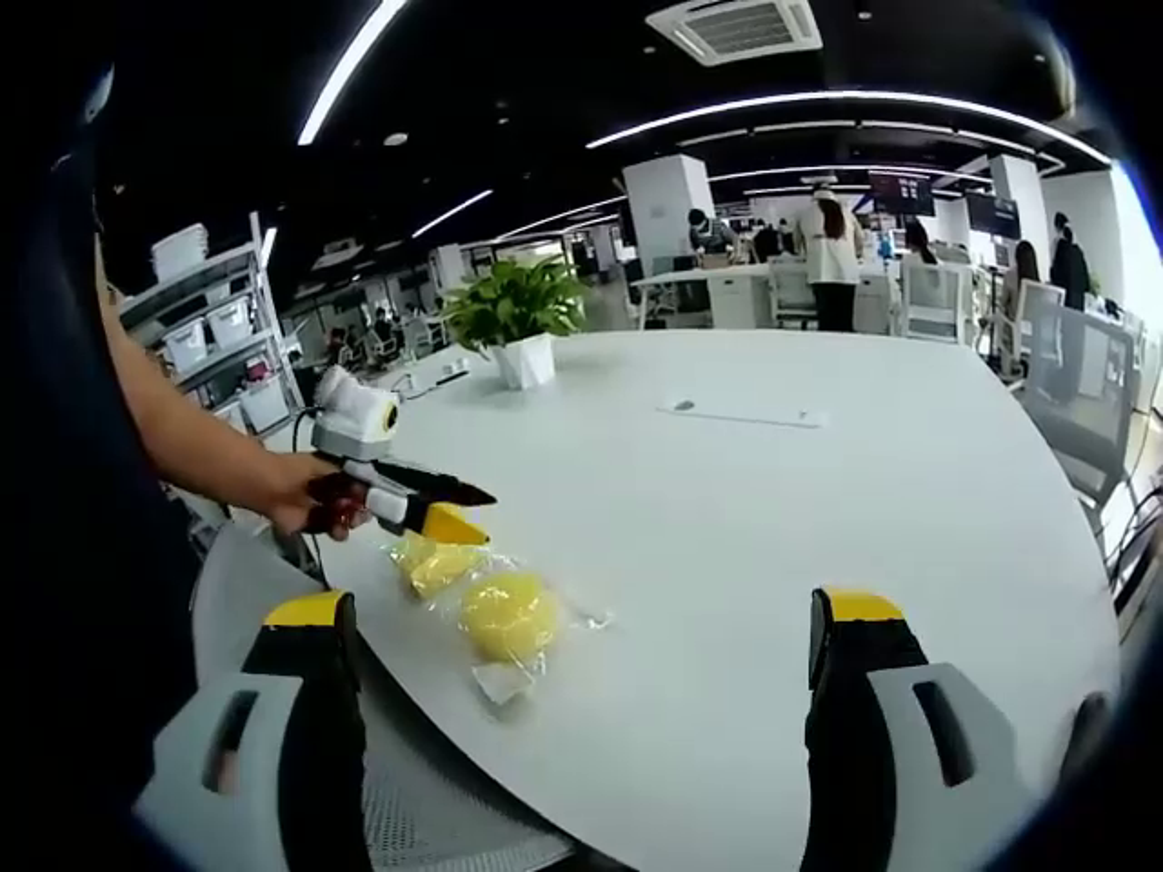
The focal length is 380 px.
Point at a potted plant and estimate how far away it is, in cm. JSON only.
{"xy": [511, 309], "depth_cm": 80.6}
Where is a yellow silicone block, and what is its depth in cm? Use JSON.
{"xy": [506, 609], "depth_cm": 28.3}
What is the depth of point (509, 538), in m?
0.43
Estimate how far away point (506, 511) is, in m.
0.48
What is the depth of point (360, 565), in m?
0.42
